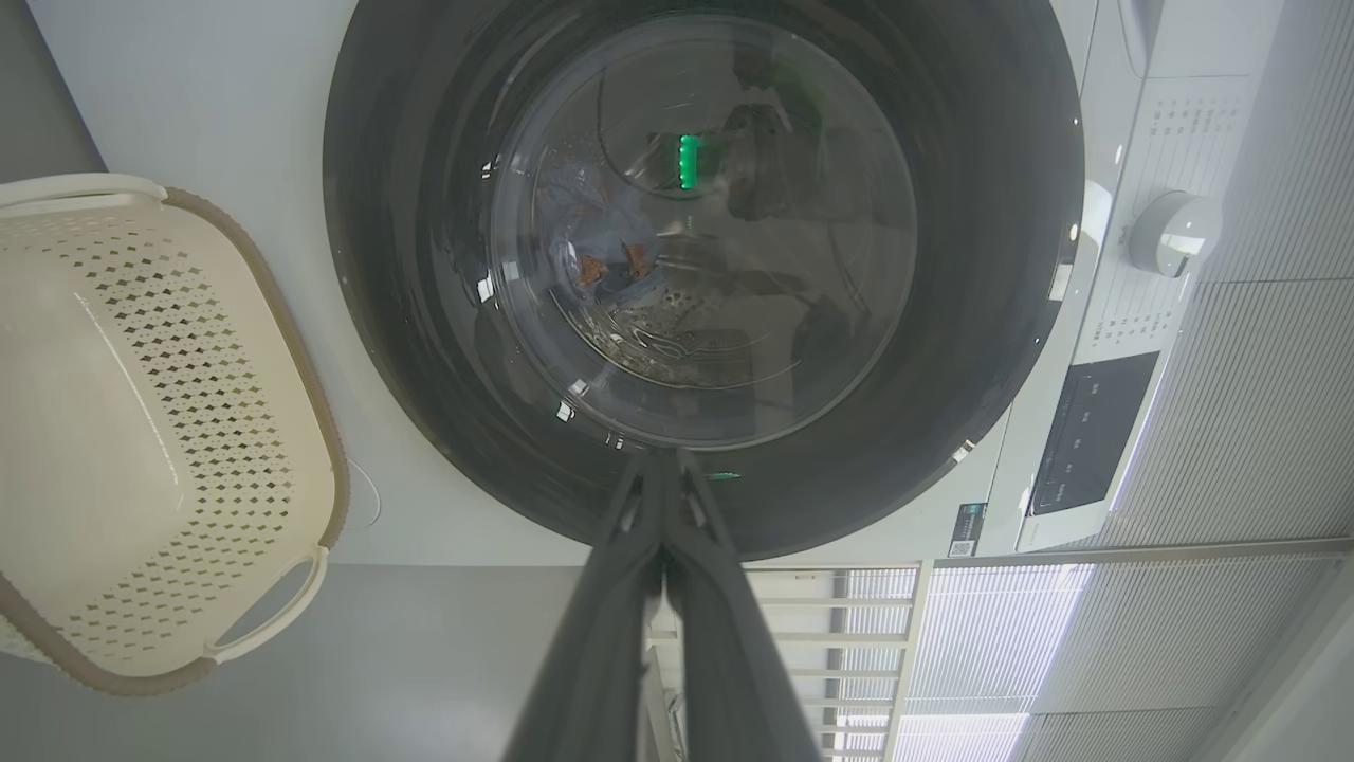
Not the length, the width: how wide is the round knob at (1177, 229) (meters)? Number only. 0.054
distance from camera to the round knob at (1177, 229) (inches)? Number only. 12.9
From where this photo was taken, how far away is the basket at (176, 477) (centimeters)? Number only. 42.7
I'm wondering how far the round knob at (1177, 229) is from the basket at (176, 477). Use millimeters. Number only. 803
